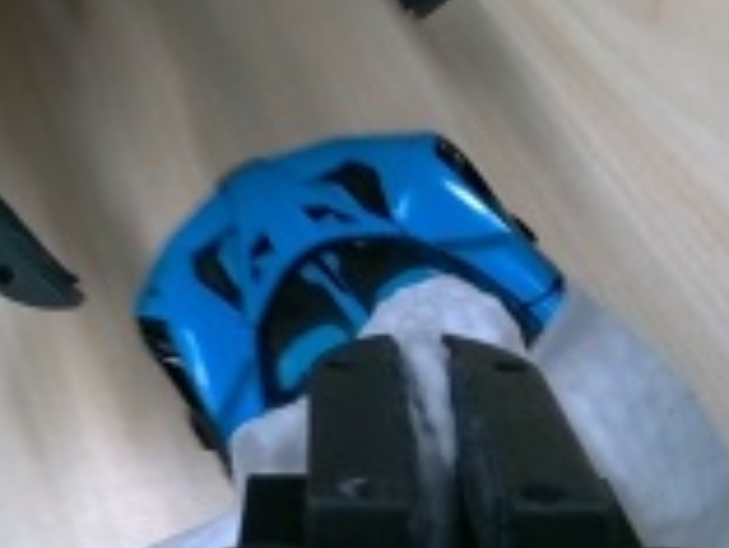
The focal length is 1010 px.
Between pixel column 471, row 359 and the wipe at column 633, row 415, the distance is 1.7 cm.
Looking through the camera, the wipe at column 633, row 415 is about 10.1 cm away.
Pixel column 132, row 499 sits 18.5 cm from the camera.
